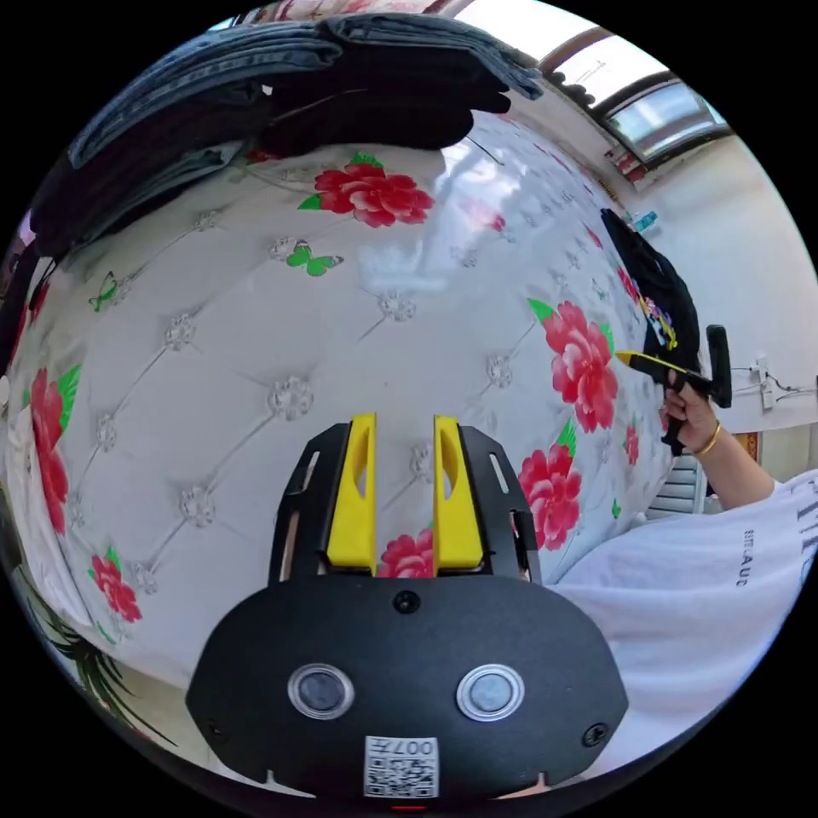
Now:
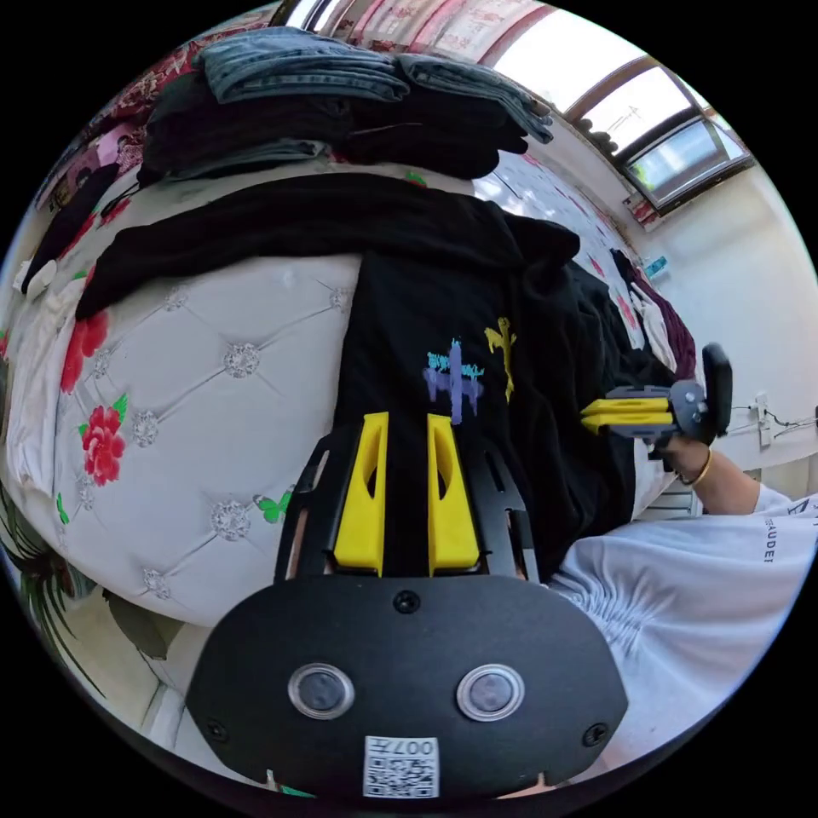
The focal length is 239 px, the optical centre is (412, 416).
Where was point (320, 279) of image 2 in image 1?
[251, 372]
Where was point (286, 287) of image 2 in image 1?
[213, 396]
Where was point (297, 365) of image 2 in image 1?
[258, 504]
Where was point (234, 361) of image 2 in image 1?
[192, 510]
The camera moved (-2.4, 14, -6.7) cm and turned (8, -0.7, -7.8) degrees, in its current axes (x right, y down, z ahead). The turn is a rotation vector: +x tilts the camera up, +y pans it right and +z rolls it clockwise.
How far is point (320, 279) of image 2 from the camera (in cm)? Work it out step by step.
Same point in image 1: (251, 372)
Lens distortion: too large to triangulate
Depth ≈ 26.4 cm
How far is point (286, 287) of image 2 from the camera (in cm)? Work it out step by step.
Same point in image 1: (213, 396)
Lens distortion: too large to triangulate
Depth ≈ 24.6 cm
